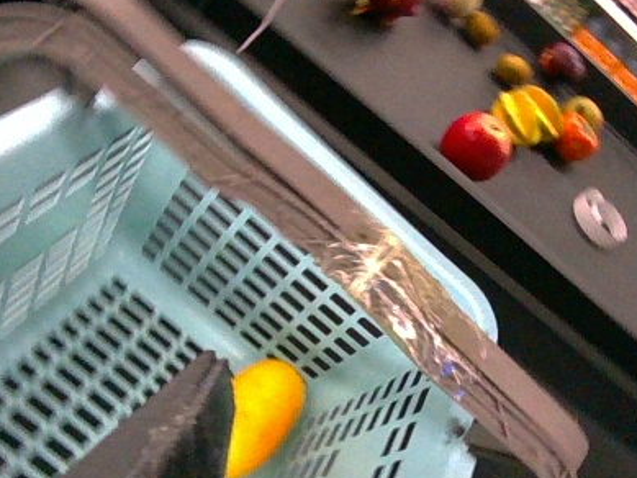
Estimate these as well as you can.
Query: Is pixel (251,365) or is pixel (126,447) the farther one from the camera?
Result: pixel (251,365)
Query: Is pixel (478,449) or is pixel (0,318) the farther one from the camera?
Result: pixel (0,318)
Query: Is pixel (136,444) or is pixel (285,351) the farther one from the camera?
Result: pixel (285,351)
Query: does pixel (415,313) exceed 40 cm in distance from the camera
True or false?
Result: false
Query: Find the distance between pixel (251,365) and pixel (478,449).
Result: 22.1 cm
